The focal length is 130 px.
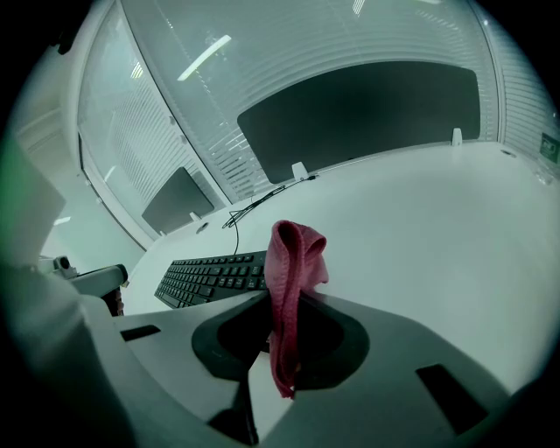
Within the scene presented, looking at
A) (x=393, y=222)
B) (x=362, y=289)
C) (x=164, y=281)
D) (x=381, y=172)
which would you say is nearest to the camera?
(x=362, y=289)

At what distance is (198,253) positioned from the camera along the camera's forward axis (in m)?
0.356

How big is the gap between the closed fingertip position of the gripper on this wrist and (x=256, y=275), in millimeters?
71

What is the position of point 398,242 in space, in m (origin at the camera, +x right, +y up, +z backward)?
(0.143, -0.021, -0.132)

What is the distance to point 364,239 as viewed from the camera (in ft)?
0.528

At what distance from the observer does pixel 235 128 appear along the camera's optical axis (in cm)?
36.3

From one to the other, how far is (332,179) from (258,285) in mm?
300

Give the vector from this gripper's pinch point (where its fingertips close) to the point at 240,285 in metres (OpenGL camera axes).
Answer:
(-0.051, -0.029, -0.061)

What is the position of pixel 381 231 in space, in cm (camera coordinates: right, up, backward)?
(13.4, -0.8, -15.6)

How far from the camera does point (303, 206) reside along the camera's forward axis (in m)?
0.286

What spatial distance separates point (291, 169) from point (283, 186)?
0.209 ft

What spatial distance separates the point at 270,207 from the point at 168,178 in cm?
62.8

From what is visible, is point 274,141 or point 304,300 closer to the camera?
point 304,300

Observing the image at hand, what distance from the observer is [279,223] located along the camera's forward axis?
109 millimetres

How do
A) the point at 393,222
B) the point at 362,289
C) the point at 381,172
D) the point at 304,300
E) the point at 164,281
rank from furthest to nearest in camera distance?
the point at 164,281 → the point at 381,172 → the point at 393,222 → the point at 362,289 → the point at 304,300

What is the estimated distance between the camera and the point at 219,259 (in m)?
0.237

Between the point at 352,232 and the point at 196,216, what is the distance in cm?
69.9

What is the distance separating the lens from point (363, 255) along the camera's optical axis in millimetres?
146

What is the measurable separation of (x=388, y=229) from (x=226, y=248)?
1.057 feet

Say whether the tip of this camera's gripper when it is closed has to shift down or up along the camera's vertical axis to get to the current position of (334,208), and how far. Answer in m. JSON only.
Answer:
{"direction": "up", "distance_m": 0.085}

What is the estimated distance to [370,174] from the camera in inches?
10.35

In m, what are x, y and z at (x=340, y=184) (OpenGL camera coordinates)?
(0.136, 0.097, -0.287)

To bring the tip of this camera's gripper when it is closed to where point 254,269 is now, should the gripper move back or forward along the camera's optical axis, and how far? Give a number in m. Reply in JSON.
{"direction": "forward", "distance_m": 0.072}

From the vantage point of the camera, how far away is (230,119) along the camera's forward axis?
34.5 cm

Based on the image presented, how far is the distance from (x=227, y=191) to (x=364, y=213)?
511 mm

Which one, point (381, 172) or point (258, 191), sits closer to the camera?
point (381, 172)

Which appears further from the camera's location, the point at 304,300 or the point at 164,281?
the point at 164,281
